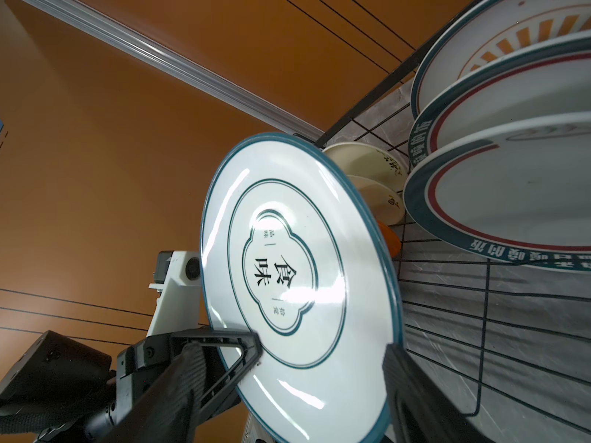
how much farther the spot at pixel 260,325 is than the spot at pixel 293,143	6.2 centimetres.
line length the spot at pixel 242,47 to the spot at pixel 260,325	61.0 centimetres.
depth at the spot at pixel 354,212	11.0 centimetres.
farther one between the spot at pixel 528,233 and the spot at pixel 242,47	The spot at pixel 242,47.
depth order the spot at pixel 192,356 vs the spot at pixel 95,106 - farther	The spot at pixel 95,106.
range the spot at pixel 192,356 to the spot at pixel 528,233	26.4 centimetres.
